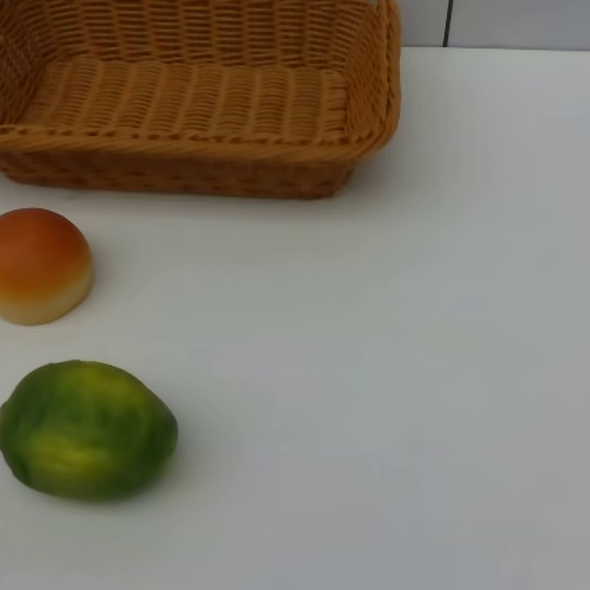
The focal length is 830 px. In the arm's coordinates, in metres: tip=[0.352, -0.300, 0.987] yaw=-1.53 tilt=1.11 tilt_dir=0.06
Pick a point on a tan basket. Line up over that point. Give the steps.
Tan basket: pixel (165, 167)
Going straight down, the gripper lands: below the image
Offset right in the image ≈ -0.082 m
Offset up in the image ≈ 0.334 m
Image right, in the arm's axes = (cos(yaw), sin(yaw)) = (cos(-1.53), sin(-1.53)) = (0.041, -0.999)
Image up, in the arm's axes = (-sin(yaw), cos(yaw)) = (0.999, 0.041)
Move = offset right · image right + offset up · image up = -0.082 · (0.041, -0.999) + 0.334 · (0.999, 0.041) = (0.330, 0.096) m
New position = tip + move = (0.352, -0.300) + (0.330, 0.096) = (0.682, -0.204) m
Distance to move = √(0.330² + 0.096²) = 0.344 m
Lined up already (within 0.02 m)? 0.344 ≥ 0.02, so no
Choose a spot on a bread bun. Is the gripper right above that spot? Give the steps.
Bread bun: pixel (31, 265)
Going straight down, the gripper lands: below the image
Offset right in the image ≈ -0.148 m
Offset up in the image ≈ 0.246 m
Image right, in the arm's axes = (cos(yaw), sin(yaw)) = (cos(-1.53), sin(-1.53)) = (0.041, -0.999)
Image up, in the arm's axes = (-sin(yaw), cos(yaw)) = (0.999, 0.041)
Move = offset right · image right + offset up · image up = -0.148 · (0.041, -0.999) + 0.246 · (0.999, 0.041) = (0.240, 0.158) m
New position = tip + move = (0.352, -0.300) + (0.240, 0.158) = (0.592, -0.142) m
Distance to move = √(0.240² + 0.158²) = 0.287 m
Lined up (within 0.02 m)? 0.287 ≥ 0.02, so no
